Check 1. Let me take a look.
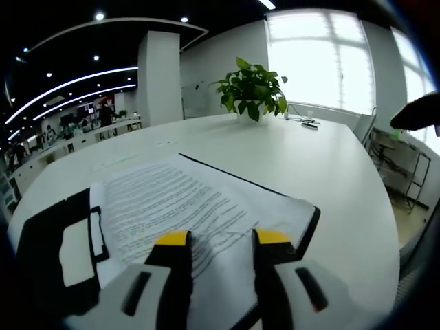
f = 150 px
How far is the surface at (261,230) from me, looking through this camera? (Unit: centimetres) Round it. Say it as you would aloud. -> Ten centimetres
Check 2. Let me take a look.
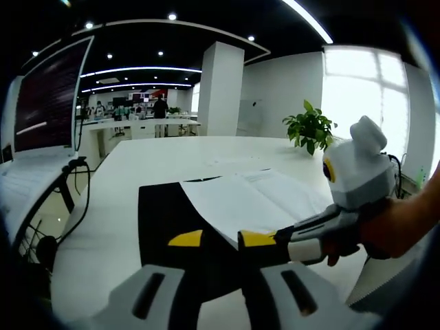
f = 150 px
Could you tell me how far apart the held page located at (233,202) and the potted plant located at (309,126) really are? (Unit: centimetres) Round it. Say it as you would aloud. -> Eighty centimetres
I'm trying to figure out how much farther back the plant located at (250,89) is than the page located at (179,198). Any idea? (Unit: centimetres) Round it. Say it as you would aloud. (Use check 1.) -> Forty-five centimetres
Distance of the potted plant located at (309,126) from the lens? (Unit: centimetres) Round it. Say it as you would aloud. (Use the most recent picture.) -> Eighty centimetres
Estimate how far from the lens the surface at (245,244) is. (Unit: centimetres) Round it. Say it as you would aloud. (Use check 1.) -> Ten centimetres
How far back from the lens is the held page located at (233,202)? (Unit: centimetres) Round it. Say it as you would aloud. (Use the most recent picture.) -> Thirty-two centimetres
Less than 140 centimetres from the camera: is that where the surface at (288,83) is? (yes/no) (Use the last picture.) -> No
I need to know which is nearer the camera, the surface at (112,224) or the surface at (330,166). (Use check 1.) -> The surface at (112,224)
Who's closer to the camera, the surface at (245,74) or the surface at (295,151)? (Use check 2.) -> The surface at (295,151)
